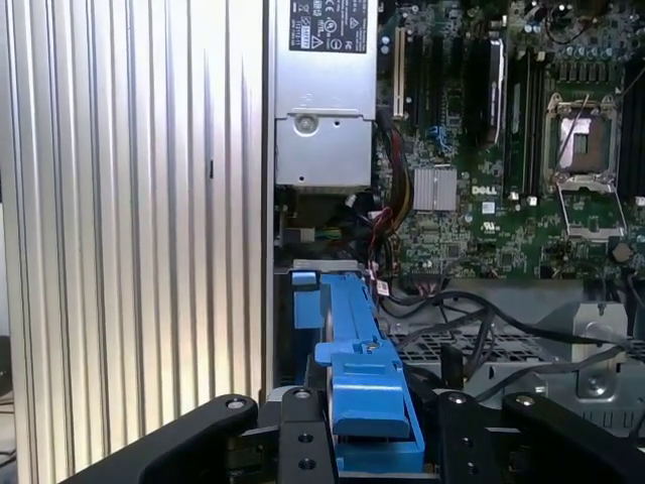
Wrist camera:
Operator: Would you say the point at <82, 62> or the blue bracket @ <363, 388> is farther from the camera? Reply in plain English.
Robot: My answer is the point at <82, 62>.
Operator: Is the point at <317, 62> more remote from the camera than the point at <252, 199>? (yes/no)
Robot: no
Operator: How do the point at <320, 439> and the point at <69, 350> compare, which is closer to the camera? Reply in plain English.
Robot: The point at <320, 439> is the nearer one.
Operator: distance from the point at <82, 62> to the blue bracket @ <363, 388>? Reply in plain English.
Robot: Estimated: 0.48 m.
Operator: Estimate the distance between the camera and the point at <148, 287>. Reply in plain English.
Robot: Approximately 0.45 m.
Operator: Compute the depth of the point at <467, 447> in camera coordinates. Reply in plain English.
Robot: It's 0.08 m away.
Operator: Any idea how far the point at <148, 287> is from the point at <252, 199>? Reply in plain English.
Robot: ~0.16 m
